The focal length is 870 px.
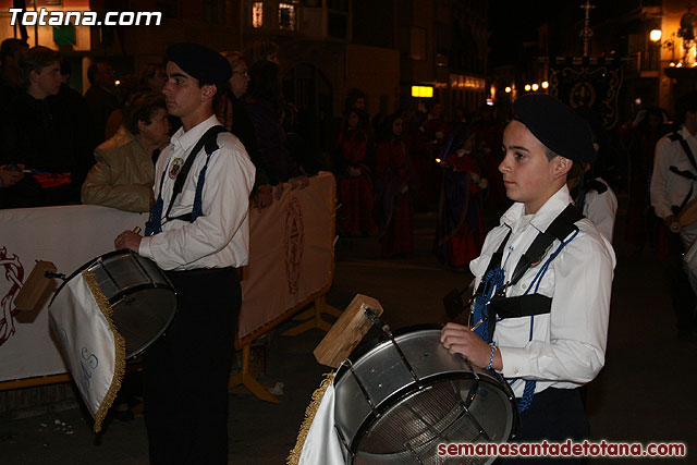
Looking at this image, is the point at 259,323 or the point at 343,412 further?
the point at 259,323

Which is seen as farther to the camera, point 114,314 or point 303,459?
point 114,314

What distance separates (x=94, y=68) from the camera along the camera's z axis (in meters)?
9.64

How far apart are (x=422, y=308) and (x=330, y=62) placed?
92.2 ft

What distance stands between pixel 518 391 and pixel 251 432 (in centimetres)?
332

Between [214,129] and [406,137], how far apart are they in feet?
42.0

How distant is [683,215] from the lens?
642 centimetres

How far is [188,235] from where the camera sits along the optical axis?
12.2ft

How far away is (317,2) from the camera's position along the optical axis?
3528cm

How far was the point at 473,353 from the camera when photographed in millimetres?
2508

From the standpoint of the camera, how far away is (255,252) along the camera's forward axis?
6.62 m

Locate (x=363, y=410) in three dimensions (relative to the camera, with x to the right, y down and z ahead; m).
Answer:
(0.04, 0.50, 2.47)

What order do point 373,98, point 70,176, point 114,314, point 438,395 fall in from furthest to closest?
point 373,98, point 70,176, point 114,314, point 438,395

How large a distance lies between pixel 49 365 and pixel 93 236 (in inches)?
36.1

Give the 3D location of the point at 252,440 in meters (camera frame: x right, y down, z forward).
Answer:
(-0.63, 1.36, 5.67)

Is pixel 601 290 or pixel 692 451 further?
pixel 692 451

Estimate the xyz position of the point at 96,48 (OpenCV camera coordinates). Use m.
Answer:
(-7.90, -5.77, 27.25)

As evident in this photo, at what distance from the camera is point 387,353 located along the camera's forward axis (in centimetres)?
254

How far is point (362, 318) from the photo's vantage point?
2648 millimetres

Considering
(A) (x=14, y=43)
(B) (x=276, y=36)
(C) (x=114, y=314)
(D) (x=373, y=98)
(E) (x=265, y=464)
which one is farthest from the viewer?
(D) (x=373, y=98)

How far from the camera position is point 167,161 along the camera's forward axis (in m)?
4.06

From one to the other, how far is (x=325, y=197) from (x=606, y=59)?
7.53 meters

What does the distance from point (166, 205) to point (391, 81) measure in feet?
131
